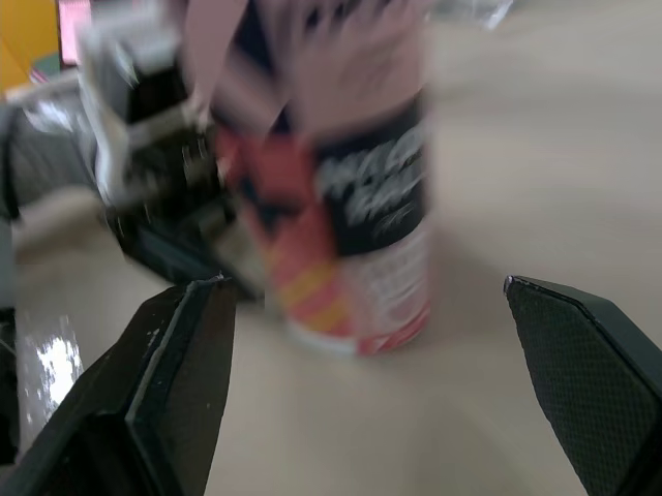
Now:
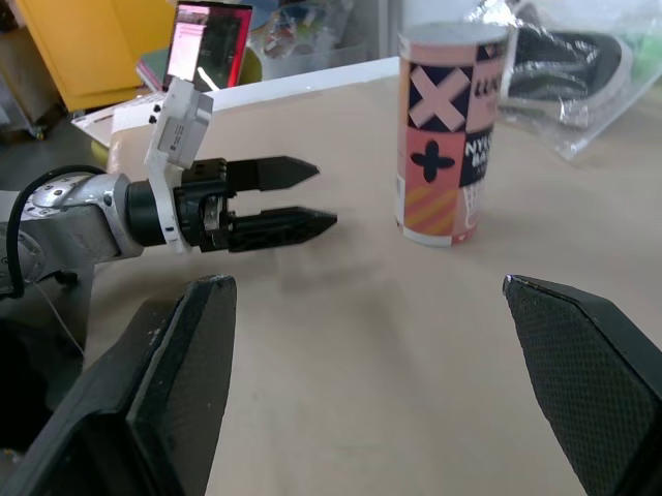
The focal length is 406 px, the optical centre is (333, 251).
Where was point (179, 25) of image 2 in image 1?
[63, 6]
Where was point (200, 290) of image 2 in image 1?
on the gripper
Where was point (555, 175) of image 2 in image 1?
[481, 49]
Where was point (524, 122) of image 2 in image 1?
[441, 17]
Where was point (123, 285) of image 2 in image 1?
[51, 232]
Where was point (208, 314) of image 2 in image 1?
on the gripper
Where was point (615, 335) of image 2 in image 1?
on the gripper
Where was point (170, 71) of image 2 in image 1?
[65, 59]
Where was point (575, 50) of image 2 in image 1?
out of view
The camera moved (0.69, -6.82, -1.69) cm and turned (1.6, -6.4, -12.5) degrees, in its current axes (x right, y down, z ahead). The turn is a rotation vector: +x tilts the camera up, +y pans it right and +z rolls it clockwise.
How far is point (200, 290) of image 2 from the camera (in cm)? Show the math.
Same point in image 1: it moves with the camera, so can't triangulate
Depth ≈ 7.9 cm
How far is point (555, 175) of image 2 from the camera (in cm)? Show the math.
Same point in image 1: (481, 49)
Lens distortion: small
With the camera's turn undone = (481, 49) rotated by (-1.6, 6.4, 12.5) degrees = (574, 95)
Shift in y = 95 - 175 = -80 px
Pixels from centre = 95 - 251 = -156 px
Depth = (focal length * move down - pixels from centre * move ahead) / shift = (406 * (-6.82) - (-156) * (-1.69)) / (-80) = (-2768.92 - 263.64) / (-80) = -3032.56 / (-80) = 37.9 cm
